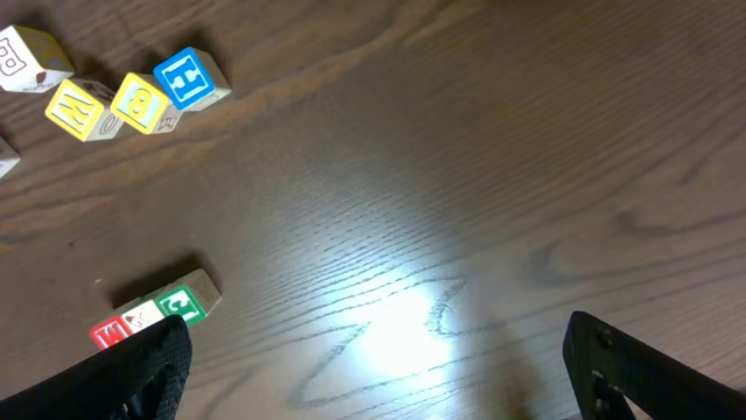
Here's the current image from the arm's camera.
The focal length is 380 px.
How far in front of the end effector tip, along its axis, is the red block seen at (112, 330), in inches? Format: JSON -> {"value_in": 5.8}
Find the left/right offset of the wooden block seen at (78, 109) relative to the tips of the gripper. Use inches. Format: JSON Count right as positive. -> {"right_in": -7.5}
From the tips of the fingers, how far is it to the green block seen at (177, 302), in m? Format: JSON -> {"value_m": 0.233}
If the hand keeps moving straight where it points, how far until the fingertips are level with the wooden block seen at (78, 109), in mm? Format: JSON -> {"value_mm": 175}
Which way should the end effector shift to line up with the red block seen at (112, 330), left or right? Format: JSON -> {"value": "left"}
